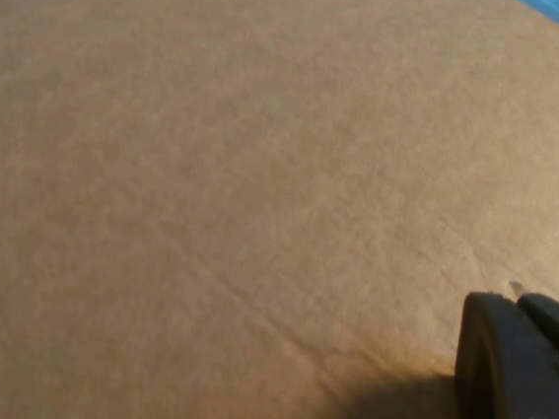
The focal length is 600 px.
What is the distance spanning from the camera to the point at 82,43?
6.85 inches

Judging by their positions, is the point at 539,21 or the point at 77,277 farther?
the point at 539,21

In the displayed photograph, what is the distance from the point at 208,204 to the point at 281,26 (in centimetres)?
9.1

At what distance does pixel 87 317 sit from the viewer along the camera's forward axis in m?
0.118

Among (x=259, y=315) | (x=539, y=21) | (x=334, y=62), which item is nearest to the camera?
(x=259, y=315)

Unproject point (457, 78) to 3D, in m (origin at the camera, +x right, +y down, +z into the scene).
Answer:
(0.065, -0.048, 0.218)

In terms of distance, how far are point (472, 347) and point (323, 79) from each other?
113 millimetres

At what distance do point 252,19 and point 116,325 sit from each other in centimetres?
12.8

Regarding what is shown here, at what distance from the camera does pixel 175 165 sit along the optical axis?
0.500 ft

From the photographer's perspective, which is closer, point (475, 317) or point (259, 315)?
point (475, 317)

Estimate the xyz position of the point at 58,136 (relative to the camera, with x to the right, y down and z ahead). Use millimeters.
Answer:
(-54, -18, 148)

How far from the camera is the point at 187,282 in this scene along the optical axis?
13.0 centimetres

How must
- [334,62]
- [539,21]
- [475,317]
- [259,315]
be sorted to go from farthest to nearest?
[539,21] → [334,62] → [259,315] → [475,317]

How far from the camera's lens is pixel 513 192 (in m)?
0.182

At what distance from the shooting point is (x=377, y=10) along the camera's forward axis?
23.7cm

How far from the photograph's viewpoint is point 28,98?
0.505 ft

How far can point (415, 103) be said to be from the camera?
7.90 inches

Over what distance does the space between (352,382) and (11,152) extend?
9.4 cm

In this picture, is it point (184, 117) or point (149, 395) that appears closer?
point (149, 395)

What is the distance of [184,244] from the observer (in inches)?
5.37

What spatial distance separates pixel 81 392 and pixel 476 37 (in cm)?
20.5

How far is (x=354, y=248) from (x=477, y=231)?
0.040 m

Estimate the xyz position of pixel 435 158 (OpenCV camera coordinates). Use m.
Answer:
(0.047, -0.016, 0.183)
